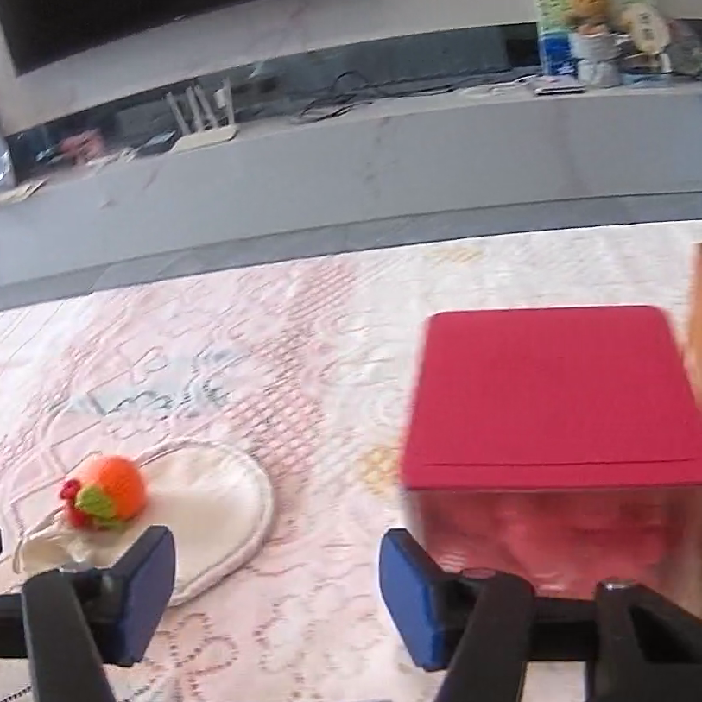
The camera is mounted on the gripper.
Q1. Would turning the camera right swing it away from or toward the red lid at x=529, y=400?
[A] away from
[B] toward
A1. B

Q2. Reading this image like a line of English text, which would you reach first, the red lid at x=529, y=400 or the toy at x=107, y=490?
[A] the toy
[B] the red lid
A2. A

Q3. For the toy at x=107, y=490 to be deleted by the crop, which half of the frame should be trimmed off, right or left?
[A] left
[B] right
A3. A

